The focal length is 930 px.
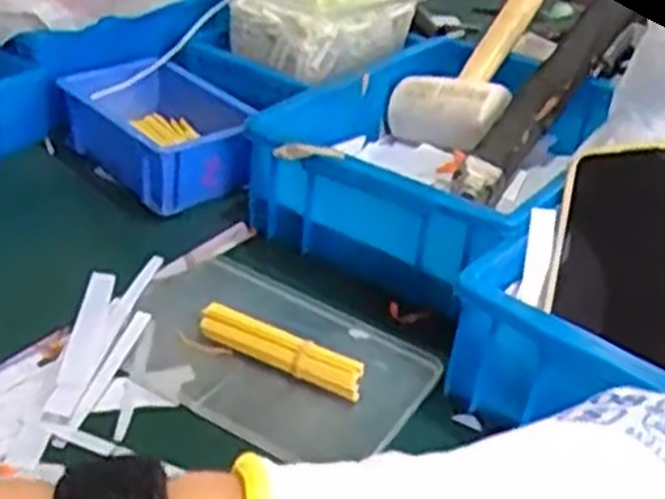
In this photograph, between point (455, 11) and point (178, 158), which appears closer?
point (178, 158)

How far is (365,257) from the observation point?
599 mm

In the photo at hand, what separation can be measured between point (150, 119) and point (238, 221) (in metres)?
0.15

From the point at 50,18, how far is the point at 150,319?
26.4 centimetres

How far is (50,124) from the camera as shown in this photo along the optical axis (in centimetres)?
70.2

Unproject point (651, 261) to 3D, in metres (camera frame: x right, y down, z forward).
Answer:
(0.170, 0.007, 0.504)

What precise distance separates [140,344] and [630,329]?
0.876 ft

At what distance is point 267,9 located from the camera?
2.392ft

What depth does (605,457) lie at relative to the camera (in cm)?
19.5

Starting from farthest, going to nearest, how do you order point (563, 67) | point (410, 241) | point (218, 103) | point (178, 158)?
point (218, 103) → point (563, 67) → point (178, 158) → point (410, 241)

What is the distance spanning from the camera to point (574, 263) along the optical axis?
530mm

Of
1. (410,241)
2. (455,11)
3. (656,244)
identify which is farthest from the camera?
(455,11)

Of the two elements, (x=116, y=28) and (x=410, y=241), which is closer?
(x=410, y=241)

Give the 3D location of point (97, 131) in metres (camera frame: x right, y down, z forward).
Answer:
(-0.170, -0.086, 0.664)

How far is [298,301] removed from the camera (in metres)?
0.59

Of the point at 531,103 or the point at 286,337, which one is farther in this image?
the point at 531,103

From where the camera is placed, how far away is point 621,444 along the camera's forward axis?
0.644 feet

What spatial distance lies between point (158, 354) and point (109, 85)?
28.6 cm

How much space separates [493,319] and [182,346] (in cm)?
17.7

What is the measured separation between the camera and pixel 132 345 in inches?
20.52

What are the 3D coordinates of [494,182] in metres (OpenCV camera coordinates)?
(0.108, -0.045, 0.625)

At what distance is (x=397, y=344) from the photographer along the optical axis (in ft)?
1.87

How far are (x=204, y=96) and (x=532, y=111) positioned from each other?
26.8cm
